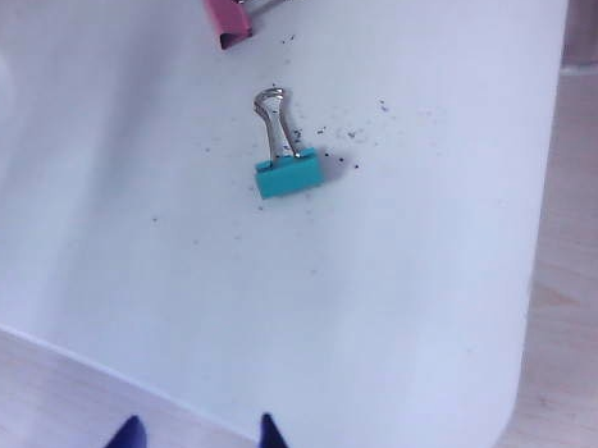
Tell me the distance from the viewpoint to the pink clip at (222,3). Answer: ~26.2 cm.
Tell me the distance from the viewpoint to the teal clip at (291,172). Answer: ~22.8 cm.
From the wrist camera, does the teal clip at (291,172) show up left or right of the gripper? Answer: Right.
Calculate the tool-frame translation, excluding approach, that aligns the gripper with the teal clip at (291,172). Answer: 1.8 cm to the right; 2.9 cm down.
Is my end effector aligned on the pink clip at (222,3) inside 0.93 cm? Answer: Nope.
